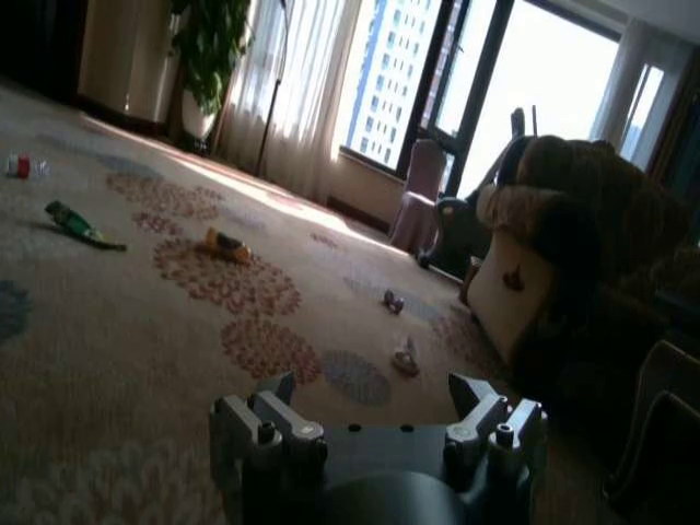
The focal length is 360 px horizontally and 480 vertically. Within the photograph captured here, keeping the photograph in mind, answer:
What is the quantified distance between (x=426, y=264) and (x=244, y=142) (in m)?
2.228

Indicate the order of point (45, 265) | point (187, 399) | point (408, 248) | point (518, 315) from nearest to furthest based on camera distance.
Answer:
1. point (187, 399)
2. point (45, 265)
3. point (518, 315)
4. point (408, 248)

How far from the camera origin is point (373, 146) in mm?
4050

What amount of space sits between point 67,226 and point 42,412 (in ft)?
2.433

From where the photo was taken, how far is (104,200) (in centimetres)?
150.3

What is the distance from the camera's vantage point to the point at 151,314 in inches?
37.33

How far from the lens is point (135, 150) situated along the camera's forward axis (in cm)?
250.7

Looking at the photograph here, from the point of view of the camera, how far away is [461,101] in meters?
3.882

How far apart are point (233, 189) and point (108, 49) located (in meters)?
1.509

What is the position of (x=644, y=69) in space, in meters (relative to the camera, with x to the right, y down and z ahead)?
(2.937, -1.483, 3.571)

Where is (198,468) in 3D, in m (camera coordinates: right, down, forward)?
(-0.272, 0.267, 0.621)

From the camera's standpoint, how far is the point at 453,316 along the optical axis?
2100mm

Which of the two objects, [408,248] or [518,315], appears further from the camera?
[408,248]

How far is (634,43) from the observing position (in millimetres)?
3550

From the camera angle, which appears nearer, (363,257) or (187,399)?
(187,399)

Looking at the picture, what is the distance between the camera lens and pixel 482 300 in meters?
2.025

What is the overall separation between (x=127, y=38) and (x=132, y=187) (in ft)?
5.983
